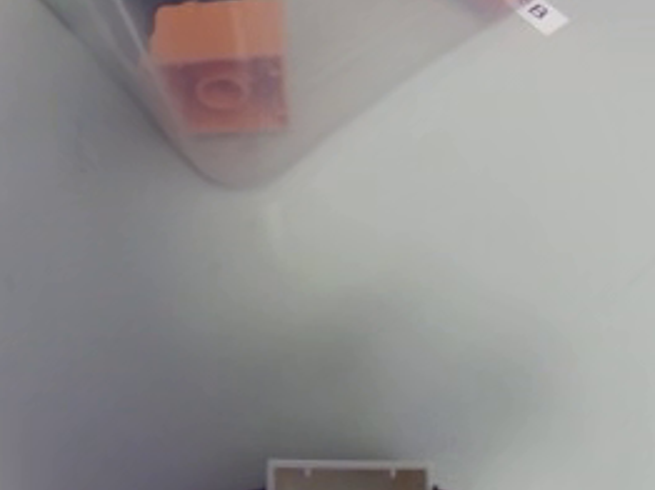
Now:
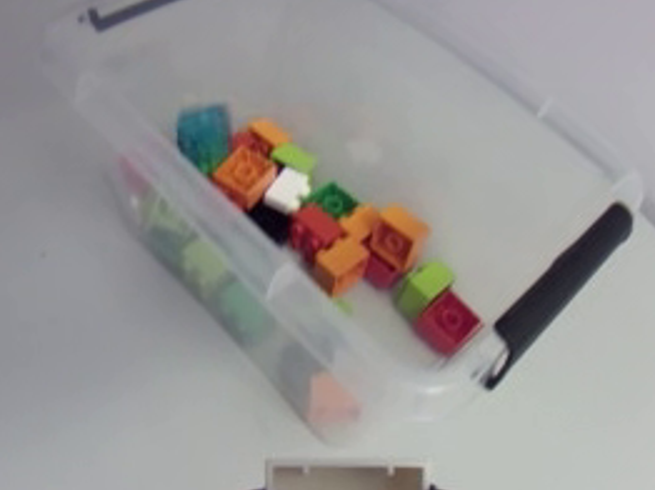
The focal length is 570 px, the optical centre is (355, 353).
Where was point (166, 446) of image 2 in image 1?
out of view
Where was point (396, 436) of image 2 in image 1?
[382, 159]
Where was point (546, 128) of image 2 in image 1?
out of view
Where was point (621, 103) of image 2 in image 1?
out of view
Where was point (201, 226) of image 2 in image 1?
out of view
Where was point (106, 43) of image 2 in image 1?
out of view
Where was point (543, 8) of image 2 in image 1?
out of view
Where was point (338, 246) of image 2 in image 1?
out of view
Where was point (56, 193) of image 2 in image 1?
out of view
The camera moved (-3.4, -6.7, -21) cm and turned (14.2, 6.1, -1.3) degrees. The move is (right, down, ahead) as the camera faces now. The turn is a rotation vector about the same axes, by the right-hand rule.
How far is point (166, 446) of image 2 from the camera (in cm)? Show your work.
Same point in image 1: out of view, so can't triangulate
Depth ≈ 33.2 cm
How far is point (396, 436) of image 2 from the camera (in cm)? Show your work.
Same point in image 1: (382, 159)
Lens distortion: too large to triangulate
Depth ≈ 36.2 cm
